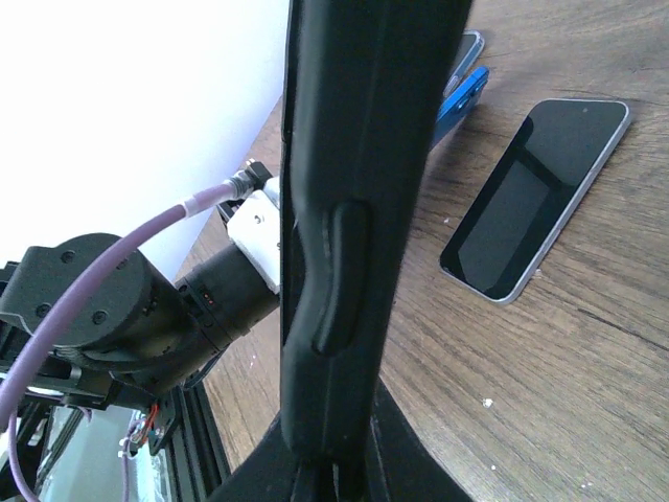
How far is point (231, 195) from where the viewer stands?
214 mm

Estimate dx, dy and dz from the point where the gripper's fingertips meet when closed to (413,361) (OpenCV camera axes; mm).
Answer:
(58, 47, 205)

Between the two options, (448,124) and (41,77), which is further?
(41,77)

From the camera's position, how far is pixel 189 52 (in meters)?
0.750

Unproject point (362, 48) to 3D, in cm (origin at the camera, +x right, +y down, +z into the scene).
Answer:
(0.2, -1.6, 3.2)

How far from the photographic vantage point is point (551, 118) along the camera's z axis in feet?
0.936

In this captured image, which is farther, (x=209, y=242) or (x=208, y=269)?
(x=209, y=242)

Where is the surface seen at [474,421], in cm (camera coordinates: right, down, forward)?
(8.6, 10.4, 24.7)

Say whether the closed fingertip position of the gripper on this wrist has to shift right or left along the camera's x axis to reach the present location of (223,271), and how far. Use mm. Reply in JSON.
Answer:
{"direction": "left", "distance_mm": 73}

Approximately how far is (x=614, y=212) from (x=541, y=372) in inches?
4.05

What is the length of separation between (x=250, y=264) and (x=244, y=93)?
0.648 meters

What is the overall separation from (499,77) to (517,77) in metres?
0.021

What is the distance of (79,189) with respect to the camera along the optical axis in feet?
2.444

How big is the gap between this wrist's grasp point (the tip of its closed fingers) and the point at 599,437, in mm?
175

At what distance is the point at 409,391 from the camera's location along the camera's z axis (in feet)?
0.956

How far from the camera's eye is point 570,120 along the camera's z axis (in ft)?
0.896

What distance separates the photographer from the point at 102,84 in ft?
2.320

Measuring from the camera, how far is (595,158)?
0.817ft

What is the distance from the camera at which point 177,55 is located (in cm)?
74.2

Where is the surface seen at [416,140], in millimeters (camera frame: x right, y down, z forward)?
(7, -10, 36)

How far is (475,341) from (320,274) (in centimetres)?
25.4

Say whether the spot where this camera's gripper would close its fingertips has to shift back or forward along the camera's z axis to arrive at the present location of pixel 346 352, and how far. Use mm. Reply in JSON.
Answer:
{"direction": "back", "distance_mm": 48}

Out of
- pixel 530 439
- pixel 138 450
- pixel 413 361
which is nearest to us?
pixel 530 439

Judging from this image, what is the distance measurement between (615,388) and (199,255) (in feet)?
2.249

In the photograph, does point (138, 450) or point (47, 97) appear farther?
point (47, 97)

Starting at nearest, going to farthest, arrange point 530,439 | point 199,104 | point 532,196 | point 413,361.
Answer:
1. point 530,439
2. point 532,196
3. point 413,361
4. point 199,104

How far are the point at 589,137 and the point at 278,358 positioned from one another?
336 millimetres
